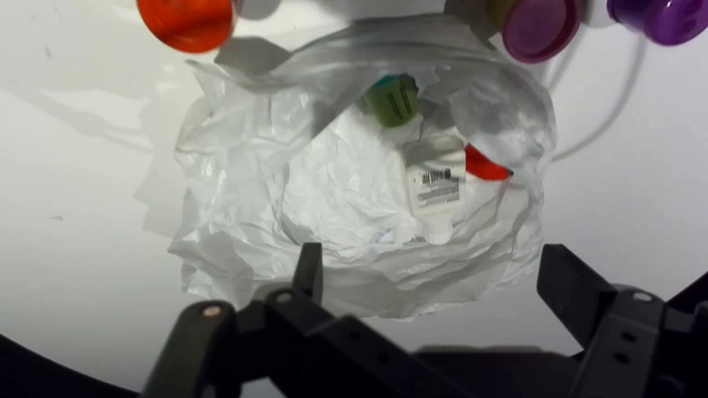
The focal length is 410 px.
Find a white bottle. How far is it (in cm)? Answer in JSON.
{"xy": [433, 187], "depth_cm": 38.0}
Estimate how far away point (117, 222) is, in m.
0.417
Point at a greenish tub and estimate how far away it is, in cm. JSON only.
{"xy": [393, 105], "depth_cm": 31.2}
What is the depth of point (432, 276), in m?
0.418
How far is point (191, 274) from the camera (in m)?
0.334
